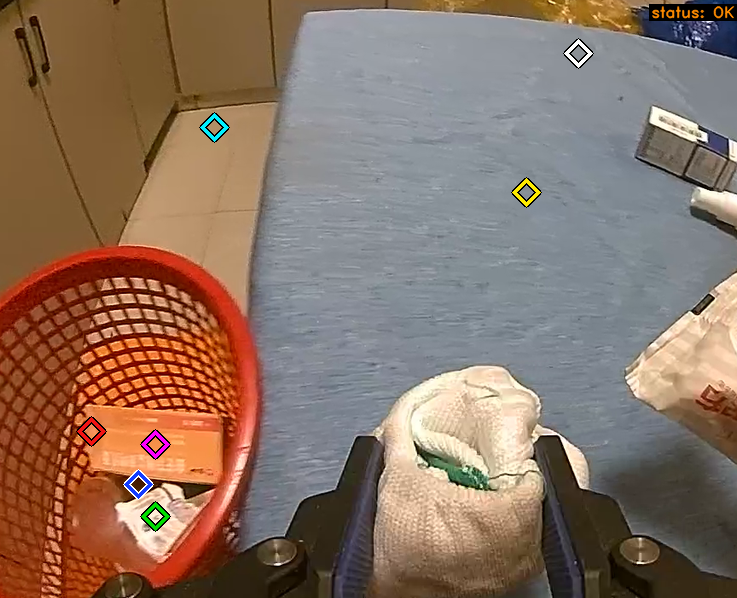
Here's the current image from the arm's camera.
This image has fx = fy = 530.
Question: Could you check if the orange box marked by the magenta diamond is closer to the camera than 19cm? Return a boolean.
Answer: false

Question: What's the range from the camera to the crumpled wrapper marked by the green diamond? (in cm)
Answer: approx. 29.3cm

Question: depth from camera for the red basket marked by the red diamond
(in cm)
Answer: approx. 32.2cm

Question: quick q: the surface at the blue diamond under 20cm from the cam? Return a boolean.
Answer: false

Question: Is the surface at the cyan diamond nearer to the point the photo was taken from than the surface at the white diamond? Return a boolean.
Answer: false

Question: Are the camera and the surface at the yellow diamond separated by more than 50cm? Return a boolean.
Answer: false

